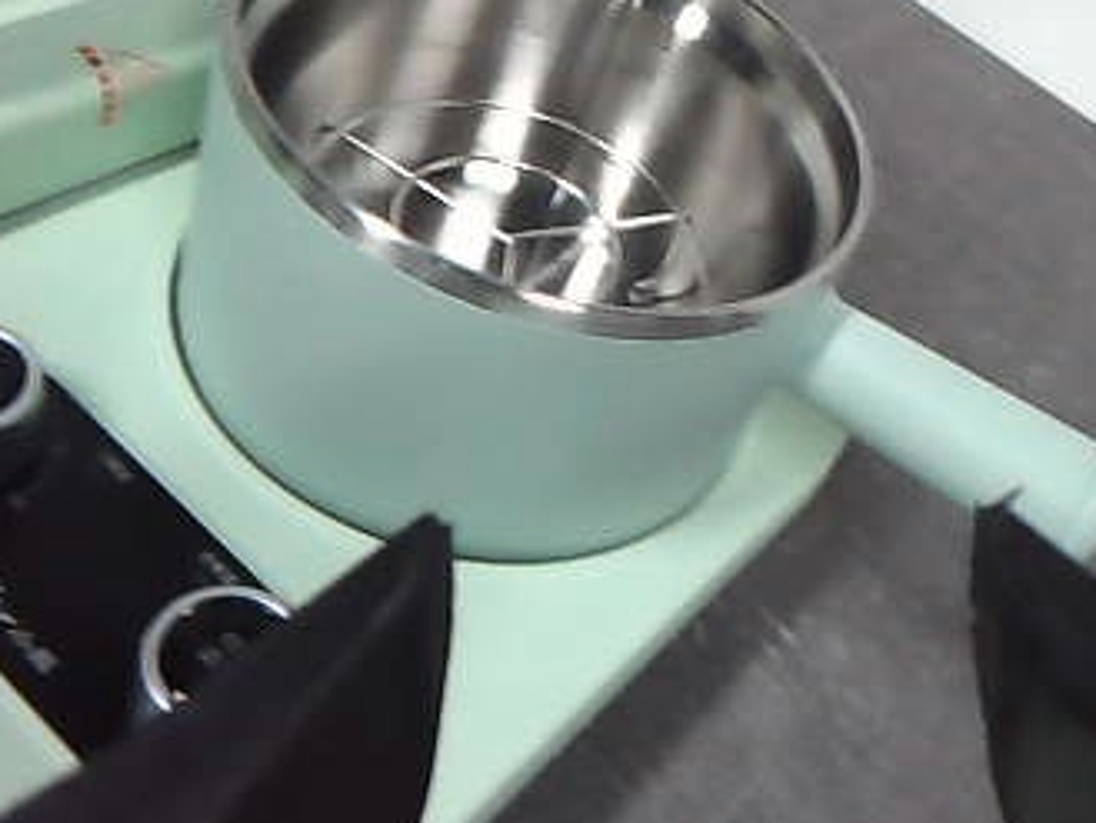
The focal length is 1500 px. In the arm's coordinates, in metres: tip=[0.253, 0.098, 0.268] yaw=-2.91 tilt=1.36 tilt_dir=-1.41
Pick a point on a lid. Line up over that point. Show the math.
Lid: pixel (51, 81)
Going straight down, the gripper lands: below the picture
Gap right in the picture ≈ -0.123 m
Gap up in the picture ≈ 0.237 m
Picture right, in the arm's axes = (cos(yaw), sin(yaw)) = (cos(-2.91), sin(-2.91)) = (-0.973, -0.230)
Picture up, in the arm's axes = (-sin(yaw), cos(yaw)) = (0.230, -0.973)
Move = gap right × picture right + gap up × picture up = -0.123 × (-0.973, -0.230) + 0.237 × (0.230, -0.973) = (0.174, -0.202) m
Goal = tip + move = (0.253, 0.098) + (0.174, -0.202) = (0.427, -0.104) m
Distance to move = √(0.174² + (-0.202)²) = 0.267 m
Lined up already (within 0.02 m)? 0.267 ≥ 0.02, so no
